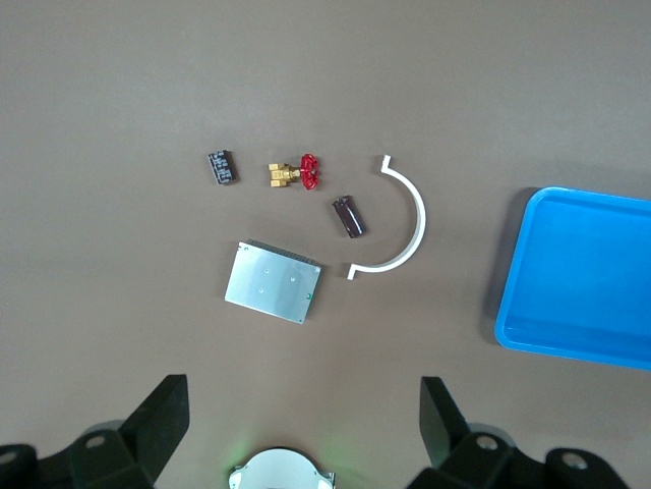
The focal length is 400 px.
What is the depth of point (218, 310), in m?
0.66
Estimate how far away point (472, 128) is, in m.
0.59
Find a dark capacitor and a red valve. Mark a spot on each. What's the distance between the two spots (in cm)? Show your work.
Dark capacitor: pixel (344, 206), depth ≈ 60.1 cm
Red valve: pixel (308, 162), depth ≈ 57.0 cm
Offset across the image ≈ 8.0 cm
Depth offset = 60.1 - 57.0 = 3.1 cm
Distance = sqrt(offset across the image^2 + depth offset^2) = sqrt(8.0^2 + 3.1^2) = 8.6 cm
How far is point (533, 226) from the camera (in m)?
0.62
